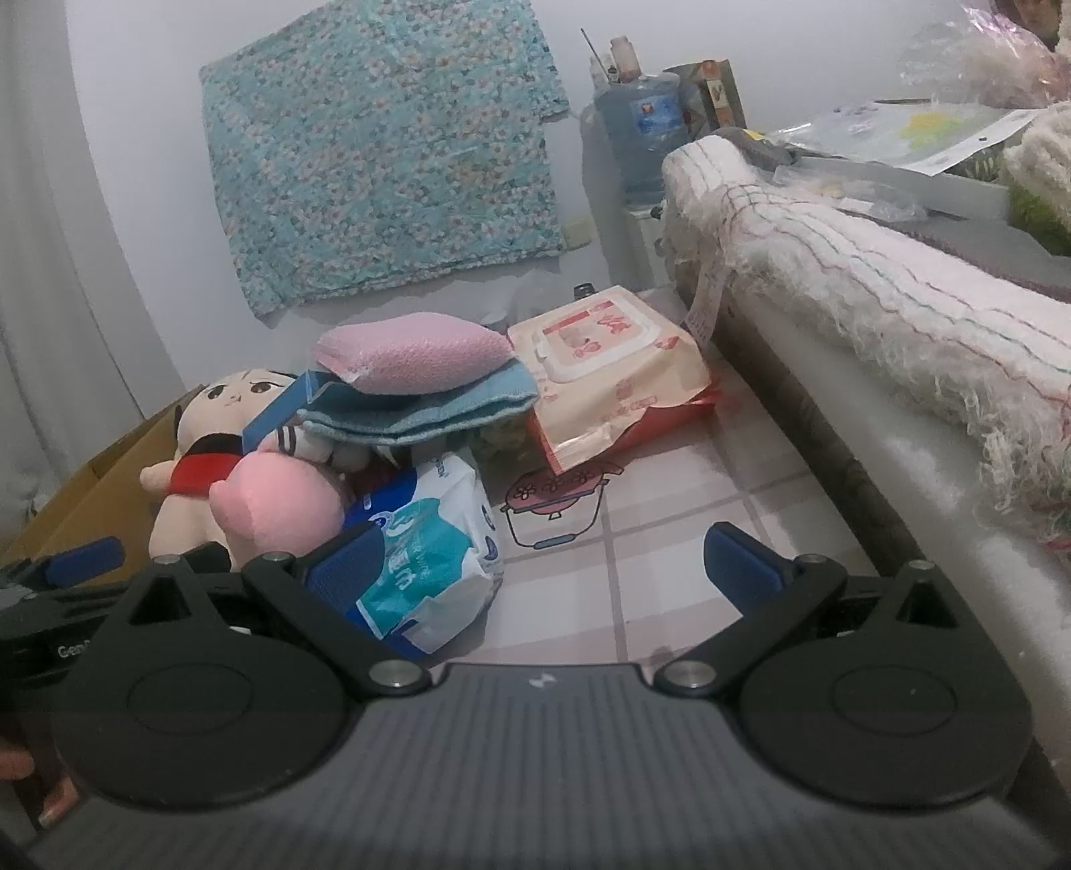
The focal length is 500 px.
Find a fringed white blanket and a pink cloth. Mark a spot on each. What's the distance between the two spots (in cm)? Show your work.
Fringed white blanket: at (964, 355), depth ≈ 10.1 cm
Pink cloth: at (426, 351), depth ≈ 25.3 cm
Gap in the image plane ≈ 17.9 cm
Depth gap = 25.3 − 10.1 = 15.2 cm
Straight-line distance = √(gap in the image plane² + depth gap²) = √(17.9² + 15.2²) = 23.5 cm
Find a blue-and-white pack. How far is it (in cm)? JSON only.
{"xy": [440, 575], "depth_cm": 18.2}
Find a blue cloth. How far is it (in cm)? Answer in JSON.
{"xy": [377, 149], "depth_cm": 143.6}
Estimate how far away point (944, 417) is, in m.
0.110
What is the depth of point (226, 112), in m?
1.313
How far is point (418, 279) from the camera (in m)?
1.643
